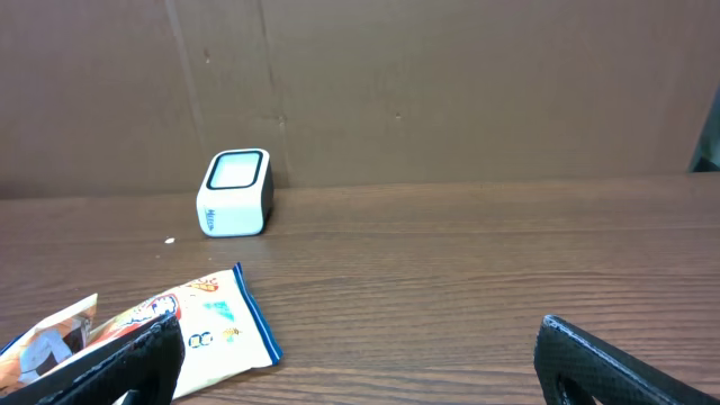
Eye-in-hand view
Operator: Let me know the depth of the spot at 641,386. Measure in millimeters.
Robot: 61 millimeters.
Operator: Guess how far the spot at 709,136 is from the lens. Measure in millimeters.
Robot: 580 millimeters.
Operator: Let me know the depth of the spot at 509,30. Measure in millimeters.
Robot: 527 millimeters.
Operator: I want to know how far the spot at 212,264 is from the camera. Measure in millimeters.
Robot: 450 millimeters.
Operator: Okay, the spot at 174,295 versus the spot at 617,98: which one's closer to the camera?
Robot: The spot at 174,295.
